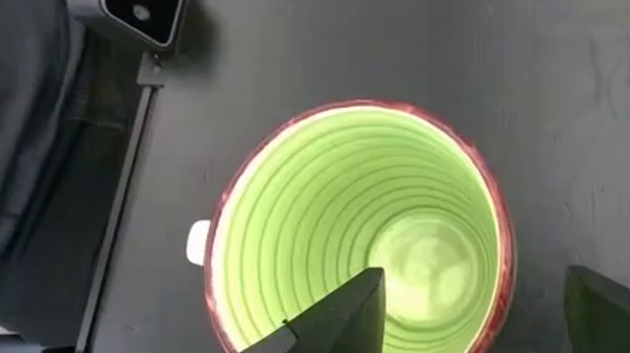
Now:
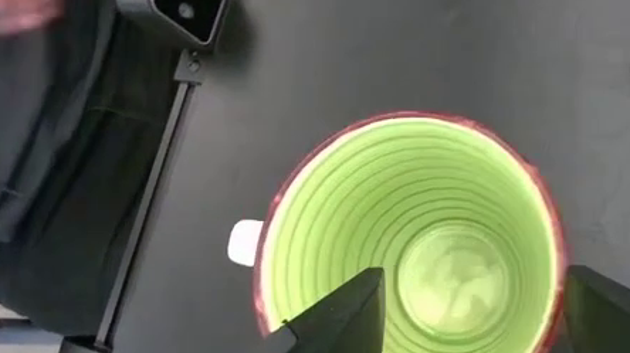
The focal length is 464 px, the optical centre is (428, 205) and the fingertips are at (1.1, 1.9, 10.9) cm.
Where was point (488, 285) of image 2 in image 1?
[459, 273]
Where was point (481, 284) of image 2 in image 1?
[452, 272]
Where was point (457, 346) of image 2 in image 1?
[425, 334]
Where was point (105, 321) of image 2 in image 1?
[83, 330]
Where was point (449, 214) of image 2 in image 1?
[413, 203]
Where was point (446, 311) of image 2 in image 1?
[418, 300]
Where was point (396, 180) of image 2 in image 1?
[353, 171]
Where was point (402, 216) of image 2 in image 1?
[366, 207]
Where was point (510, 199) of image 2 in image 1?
[463, 183]
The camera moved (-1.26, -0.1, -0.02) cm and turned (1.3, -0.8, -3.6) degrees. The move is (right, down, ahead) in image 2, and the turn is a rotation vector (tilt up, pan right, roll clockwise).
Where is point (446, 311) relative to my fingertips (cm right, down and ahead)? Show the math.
Match in image 1: (418, 300)
Lens distortion: small
Corrected for the turn = (418, 300) rotated by (-1.3, 0.8, 3.6) degrees = (418, 310)
Parallax in x = 418 - 446 = -28 px
Pixels from centre = 418 - 428 = -10 px
Depth = (focal length * move right - pixels from centre * move ahead) / parallax = (464 * (-1.26) - (-10) * (-0.02)) / (-28) = (-584.64 - 0.2) / (-28) = -584.84 / (-28) = 20.9 cm
Right of the camera = (x - centre x) * depth / focal length = (446 - 428) * 20.9 / 464 = 0.8 cm
Down from the camera = (y - centre y) * depth / focal length = (311 - 205) * 20.9 / 464 = 4.8 cm
Offset = (right, down, depth) - fingertips = (0.8, 4.8, 20.9) - (1.1, 1.9, 10.9) = (-0.3, 2.9, 10.0) cm
Between the fingers? no
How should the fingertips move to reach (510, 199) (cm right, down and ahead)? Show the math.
Match in image 1: (463, 183)
Lens distortion: small
Corrected for the turn = (463, 183) rotated by (-1.3, 0.8, 3.6) degrees = (470, 196)
Parallax in x = 470 - 510 = -40 px
Pixels from centre = 470 - 428 = 42 px
Depth = (focal length * move right - pixels from centre * move ahead) / parallax = (464 * (-1.26) - 42 * (-0.02)) / (-40) = (-584.64 - (-0.84)) / (-40) = -583.8 / (-40) = 14.6 cm
Right of the camera = (x - centre x) * depth / focal length = (510 - 428) * 14.6 / 464 = 2.6 cm
Down from the camera = (y - centre y) * depth / focal length = (199 - 205) * 14.6 / 464 = -0.2 cm
Offset = (right, down, depth) - fingertips = (2.6, -0.2, 14.6) - (1.1, 1.9, 10.9) = (1.5, -2.1, 3.7) cm
Between the fingers? no
